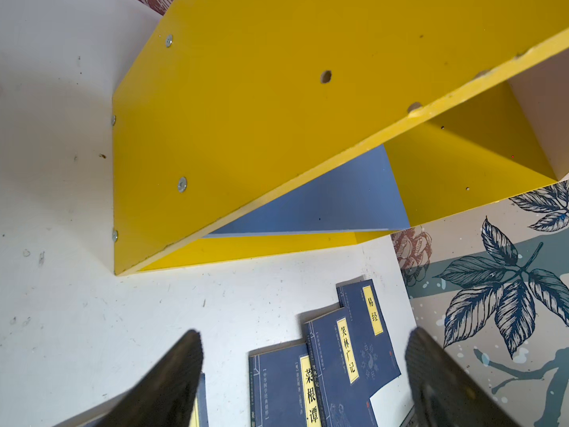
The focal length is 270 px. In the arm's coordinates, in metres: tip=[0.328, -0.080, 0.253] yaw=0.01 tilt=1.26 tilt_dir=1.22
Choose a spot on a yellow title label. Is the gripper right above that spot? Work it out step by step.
Yellow title label: pixel (309, 372)
Going straight down, the gripper lands at: (84, 377)
Gap right in the picture ≈ 0.277 m
Gap up in the picture ≈ 0.014 m
Picture right, in the arm's axes = (cos(yaw), sin(yaw)) = (cos(0.01), sin(0.01)) = (1.000, 0.010)
Picture up, in the arm's axes = (-sin(yaw), cos(yaw)) = (-0.010, 1.000)
Move = gap right × picture right + gap up × picture up = 0.277 × (1.000, 0.010) + 0.014 × (-0.010, 1.000) = (0.277, 0.017) m
Target = tip + move = (0.328, -0.080) + (0.277, 0.017) = (0.605, -0.063) m
Length of the move = √(0.277² + 0.017²) = 0.278 m
Lined up (within 0.02 m)? 0.278 ≥ 0.02, so no
